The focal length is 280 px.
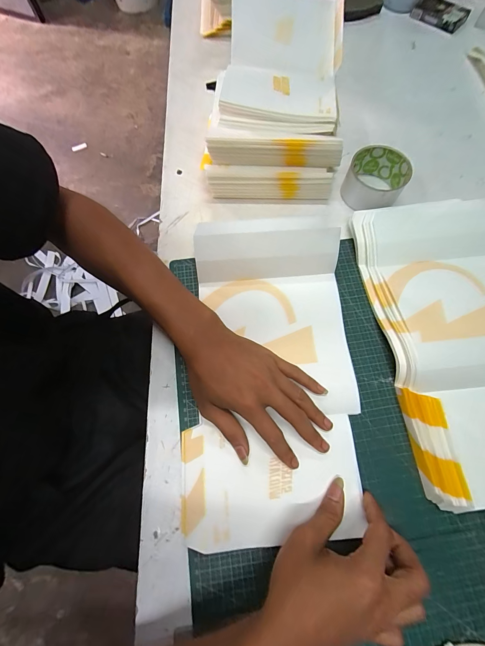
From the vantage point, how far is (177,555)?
0.904ft

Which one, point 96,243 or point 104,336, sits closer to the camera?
point 96,243

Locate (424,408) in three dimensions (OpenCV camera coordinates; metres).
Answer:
(0.192, 0.091, 0.298)

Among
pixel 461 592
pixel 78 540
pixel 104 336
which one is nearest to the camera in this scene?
pixel 461 592

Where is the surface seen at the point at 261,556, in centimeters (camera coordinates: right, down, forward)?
(1.8, 22.5, 27.1)

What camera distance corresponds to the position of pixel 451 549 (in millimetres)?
277

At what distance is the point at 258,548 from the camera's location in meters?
0.27

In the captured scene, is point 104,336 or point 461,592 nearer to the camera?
point 461,592

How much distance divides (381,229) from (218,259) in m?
0.22

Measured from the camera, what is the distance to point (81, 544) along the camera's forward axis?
1.122 ft

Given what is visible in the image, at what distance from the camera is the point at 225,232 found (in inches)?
13.16

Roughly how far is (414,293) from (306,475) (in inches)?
9.89

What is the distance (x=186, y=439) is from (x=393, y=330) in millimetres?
268

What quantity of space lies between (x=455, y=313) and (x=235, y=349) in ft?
0.87

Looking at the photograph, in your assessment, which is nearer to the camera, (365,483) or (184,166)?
(365,483)

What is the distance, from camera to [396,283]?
1.183ft

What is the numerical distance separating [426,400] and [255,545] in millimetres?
226

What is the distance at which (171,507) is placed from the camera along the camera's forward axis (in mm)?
286

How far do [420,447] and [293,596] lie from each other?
18.3 centimetres

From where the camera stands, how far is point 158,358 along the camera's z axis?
1.123 feet

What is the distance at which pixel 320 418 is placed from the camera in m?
0.30

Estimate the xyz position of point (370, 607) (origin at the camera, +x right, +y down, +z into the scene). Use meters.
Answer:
(0.092, 0.205, 0.203)

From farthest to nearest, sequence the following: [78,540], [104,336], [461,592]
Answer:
[104,336], [78,540], [461,592]
